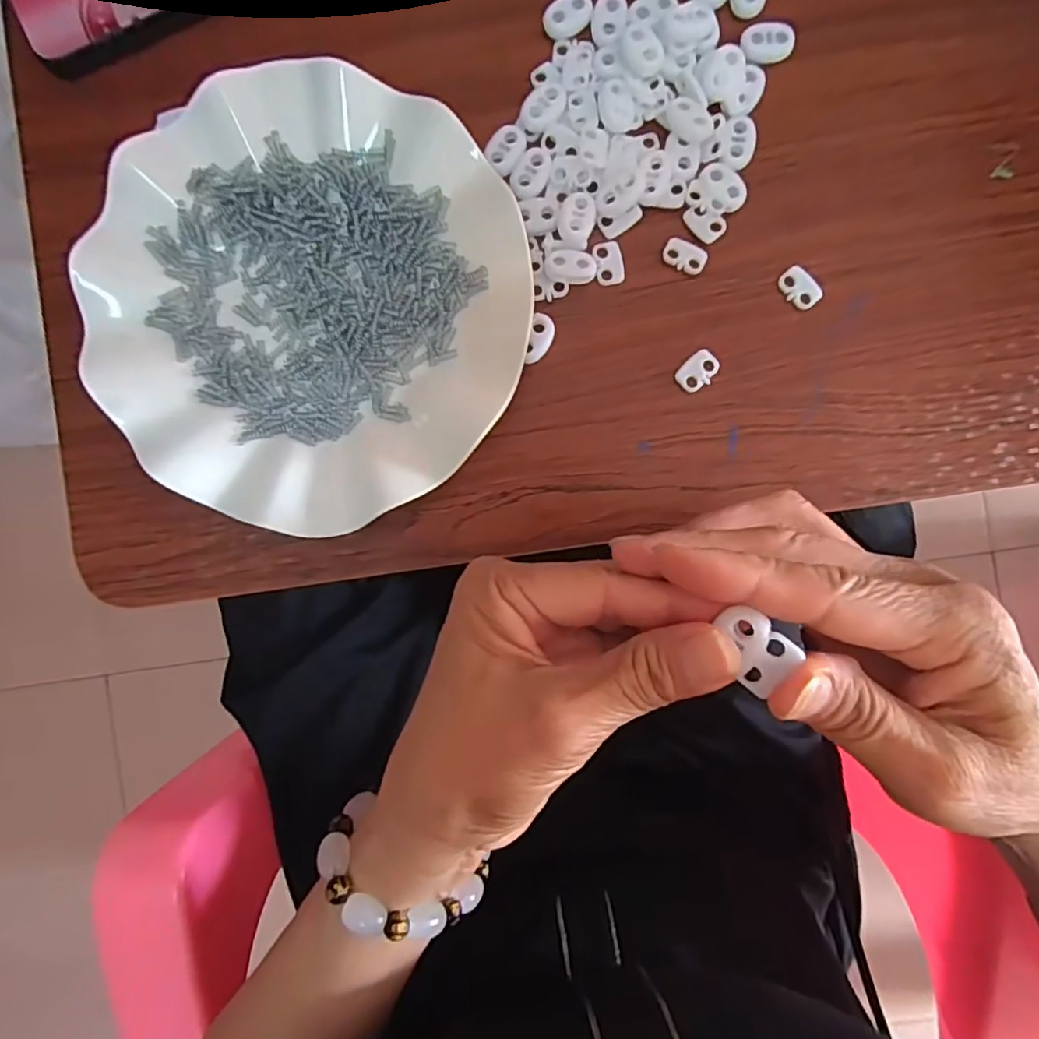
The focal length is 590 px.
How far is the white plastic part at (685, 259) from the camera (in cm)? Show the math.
Opposite edges: (664, 246), (705, 266)
Physical size ≈ 2.0 cm
Size in the image = sqrt((705 - 664)^2 + (266 - 246)^2) = 46 px
Distance from the camera = focal length * physical size / size in the image = 590 * 2.0 / 46 = 25.7 cm
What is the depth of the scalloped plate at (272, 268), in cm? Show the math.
Opposite edges: (299, 59), (302, 539)
Physical size ≈ 20.4 cm
Size in the image = sqrt((302 - 299)^2 + (539 - 59)^2) = 480 px
Distance from the camera = focal length * physical size / size in the image = 590 * 20.4 / 480 = 25.1 cm
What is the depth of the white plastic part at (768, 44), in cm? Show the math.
Opposite edges: (740, 43), (795, 43)
Physical size ≈ 2.4 cm
Size in the image = 795 - 740 = 55 px
Distance from the camera = focal length * physical size / size in the image = 590 * 2.4 / 55 = 25.7 cm
